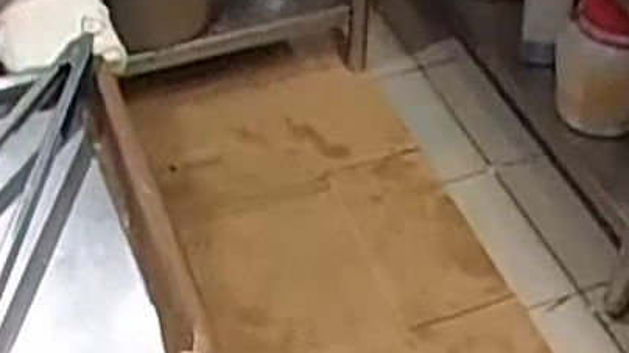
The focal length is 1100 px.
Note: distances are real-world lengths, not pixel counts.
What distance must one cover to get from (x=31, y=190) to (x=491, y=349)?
1.04 meters

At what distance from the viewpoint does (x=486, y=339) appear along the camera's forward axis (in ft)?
5.69

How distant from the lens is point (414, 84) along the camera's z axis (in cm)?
215.8

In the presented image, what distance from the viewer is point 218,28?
201.9cm

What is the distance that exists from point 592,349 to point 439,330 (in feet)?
0.79

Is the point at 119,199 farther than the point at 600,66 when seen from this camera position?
No

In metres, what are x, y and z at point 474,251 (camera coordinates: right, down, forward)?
(0.267, 0.126, 1.856)

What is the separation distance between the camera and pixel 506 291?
1815mm

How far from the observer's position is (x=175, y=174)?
201.0 cm

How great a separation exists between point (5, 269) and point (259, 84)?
1366mm

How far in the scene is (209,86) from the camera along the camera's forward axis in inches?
81.26

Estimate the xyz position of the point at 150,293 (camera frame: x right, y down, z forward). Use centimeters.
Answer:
(-12.1, 8.6, 80.2)

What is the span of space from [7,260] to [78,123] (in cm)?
15.6

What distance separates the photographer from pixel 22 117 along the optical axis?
0.89 metres

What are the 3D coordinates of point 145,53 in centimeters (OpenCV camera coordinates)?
(-31.0, -22.6, 201.0)

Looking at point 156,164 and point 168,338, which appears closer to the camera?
point 168,338

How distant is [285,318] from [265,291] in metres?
0.07

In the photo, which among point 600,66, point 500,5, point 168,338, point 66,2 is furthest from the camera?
point 500,5

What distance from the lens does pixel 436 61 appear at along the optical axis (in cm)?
218.0

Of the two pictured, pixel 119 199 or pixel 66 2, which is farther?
pixel 66 2

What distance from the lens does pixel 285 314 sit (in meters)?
1.76

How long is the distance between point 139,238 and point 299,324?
0.94 meters

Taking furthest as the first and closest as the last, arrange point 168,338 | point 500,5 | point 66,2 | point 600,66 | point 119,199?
point 500,5, point 600,66, point 66,2, point 119,199, point 168,338
